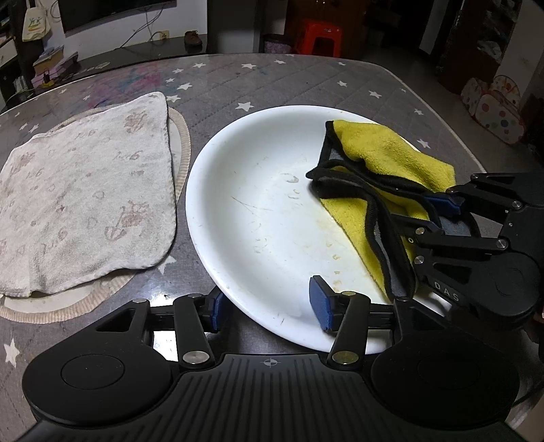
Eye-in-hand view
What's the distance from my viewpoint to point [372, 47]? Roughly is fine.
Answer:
Roughly 2.88 meters.
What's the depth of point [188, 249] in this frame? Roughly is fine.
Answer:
It's 0.19 meters away.
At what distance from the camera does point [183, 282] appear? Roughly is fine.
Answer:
I'd say 0.17 meters.
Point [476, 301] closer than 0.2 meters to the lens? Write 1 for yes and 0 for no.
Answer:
1
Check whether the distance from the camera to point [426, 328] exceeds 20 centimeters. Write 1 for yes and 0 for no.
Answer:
0
